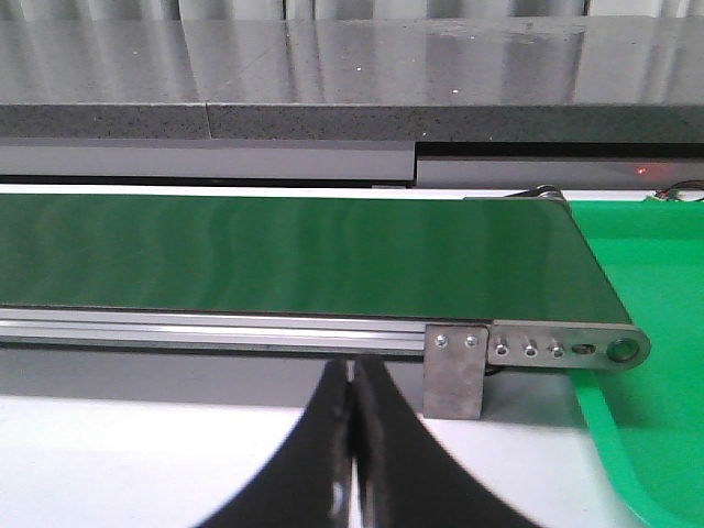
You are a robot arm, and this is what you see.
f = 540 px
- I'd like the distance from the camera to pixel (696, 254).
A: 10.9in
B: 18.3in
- B: 18.3in
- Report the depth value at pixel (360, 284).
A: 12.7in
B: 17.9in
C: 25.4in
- A: 12.7in
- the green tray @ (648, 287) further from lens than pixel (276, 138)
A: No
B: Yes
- A: No
